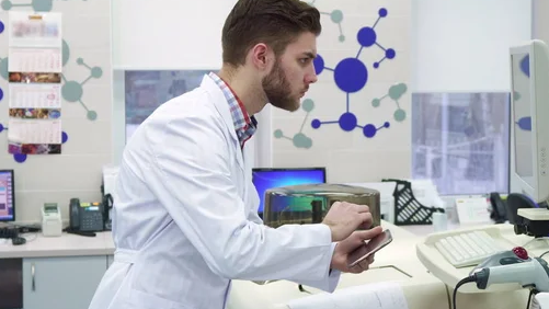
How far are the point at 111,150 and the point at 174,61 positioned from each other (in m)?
0.65

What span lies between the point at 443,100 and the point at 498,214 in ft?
2.86

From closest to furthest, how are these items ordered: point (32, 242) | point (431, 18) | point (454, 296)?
point (454, 296) → point (32, 242) → point (431, 18)

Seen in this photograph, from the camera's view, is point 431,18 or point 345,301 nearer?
point 345,301

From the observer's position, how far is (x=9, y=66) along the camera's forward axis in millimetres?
4276

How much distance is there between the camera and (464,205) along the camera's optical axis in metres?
4.56

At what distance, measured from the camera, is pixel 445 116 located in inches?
197

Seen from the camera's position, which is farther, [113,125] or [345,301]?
[113,125]

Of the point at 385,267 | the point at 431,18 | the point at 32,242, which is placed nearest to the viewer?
the point at 385,267

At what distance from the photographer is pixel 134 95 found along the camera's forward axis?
463 cm

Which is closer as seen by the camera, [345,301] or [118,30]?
[345,301]

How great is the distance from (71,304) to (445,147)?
8.46ft

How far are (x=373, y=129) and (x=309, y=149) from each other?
0.41 metres

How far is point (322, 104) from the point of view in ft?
14.9

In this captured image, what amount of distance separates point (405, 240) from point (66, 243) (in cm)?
201

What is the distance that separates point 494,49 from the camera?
4.90 metres

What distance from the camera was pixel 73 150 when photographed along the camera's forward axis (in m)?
4.36

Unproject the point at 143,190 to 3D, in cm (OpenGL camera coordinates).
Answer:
(-28, -8, -162)

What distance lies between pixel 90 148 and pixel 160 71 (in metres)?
0.66

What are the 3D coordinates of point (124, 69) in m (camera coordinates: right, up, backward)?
(-0.90, 0.51, -4.52)

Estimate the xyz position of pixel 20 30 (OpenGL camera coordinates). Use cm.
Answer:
(-145, 71, -428)

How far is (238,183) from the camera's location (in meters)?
1.72

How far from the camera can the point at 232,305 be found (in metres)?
2.13
